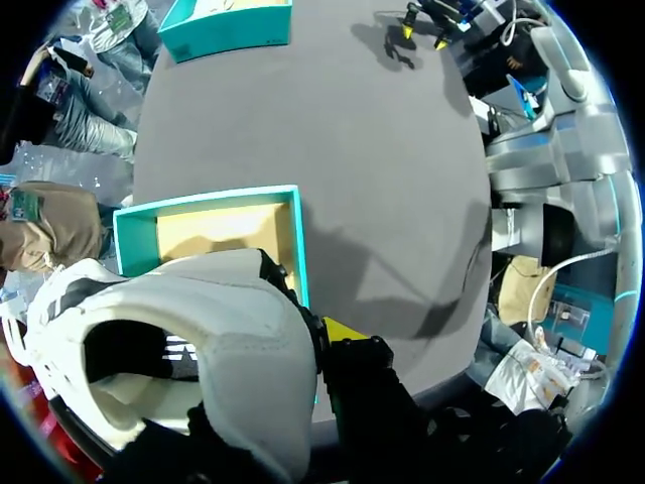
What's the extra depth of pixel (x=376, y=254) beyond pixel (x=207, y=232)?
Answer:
6.8 cm
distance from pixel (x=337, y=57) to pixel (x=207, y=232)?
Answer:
51.2 cm
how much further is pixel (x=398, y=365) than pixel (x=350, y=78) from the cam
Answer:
9.5 cm
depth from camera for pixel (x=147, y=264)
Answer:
31.1 cm
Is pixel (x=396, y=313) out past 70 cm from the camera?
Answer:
no
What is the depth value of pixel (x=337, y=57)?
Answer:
38.4 cm
